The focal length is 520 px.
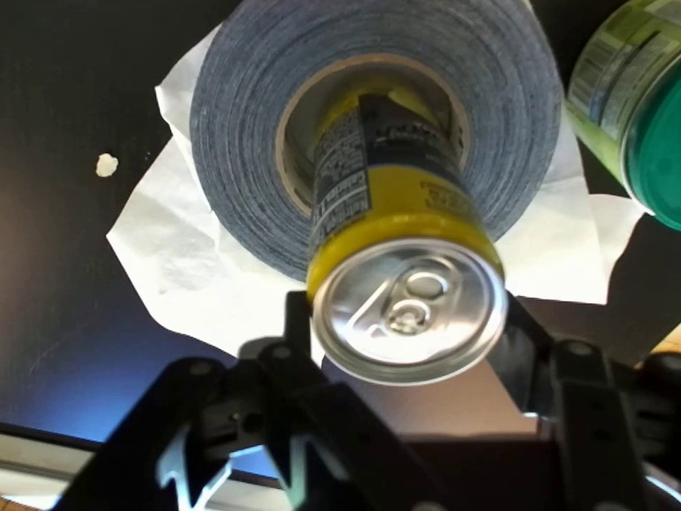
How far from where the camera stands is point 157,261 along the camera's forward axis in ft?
1.006

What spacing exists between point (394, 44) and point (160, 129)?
134 mm

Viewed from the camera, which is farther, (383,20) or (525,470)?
(383,20)

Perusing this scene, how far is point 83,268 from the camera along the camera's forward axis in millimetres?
318

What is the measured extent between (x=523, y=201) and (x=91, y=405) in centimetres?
35.3

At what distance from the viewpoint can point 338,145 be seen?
0.177 m

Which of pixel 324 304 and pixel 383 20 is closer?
pixel 324 304

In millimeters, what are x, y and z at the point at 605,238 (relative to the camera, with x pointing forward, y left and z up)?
(303, -148, 9)

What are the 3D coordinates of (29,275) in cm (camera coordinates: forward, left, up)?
(32.1, 19.9, -1.2)

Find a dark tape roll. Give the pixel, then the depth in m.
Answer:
(245,142), 0.222 m

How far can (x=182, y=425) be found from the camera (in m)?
0.095

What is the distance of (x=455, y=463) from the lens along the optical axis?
0.298 ft

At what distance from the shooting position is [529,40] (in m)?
0.190

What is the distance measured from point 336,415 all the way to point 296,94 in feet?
0.490

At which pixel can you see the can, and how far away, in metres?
(416,198), 0.140 metres

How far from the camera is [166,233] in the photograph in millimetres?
296

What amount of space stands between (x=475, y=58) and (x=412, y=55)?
0.023 meters

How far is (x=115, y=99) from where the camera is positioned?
25.4 centimetres

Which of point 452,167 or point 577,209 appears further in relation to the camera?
point 577,209
